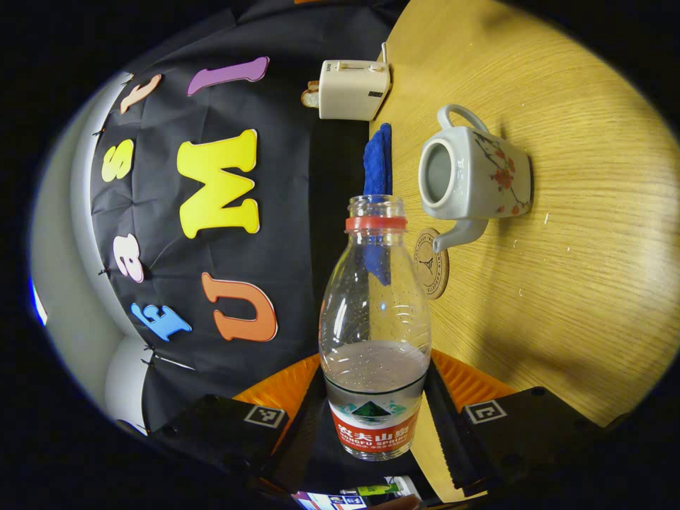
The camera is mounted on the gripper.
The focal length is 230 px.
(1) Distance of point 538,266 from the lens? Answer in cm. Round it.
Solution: 9 centimeters.
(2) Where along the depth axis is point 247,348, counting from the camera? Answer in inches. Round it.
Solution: 30 inches.
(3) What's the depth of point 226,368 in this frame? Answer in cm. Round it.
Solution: 78 centimeters.
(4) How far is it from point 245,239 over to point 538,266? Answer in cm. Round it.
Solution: 69 centimeters.
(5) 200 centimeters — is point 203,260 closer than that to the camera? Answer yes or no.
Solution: Yes.
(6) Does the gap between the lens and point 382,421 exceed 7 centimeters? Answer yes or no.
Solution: Yes.
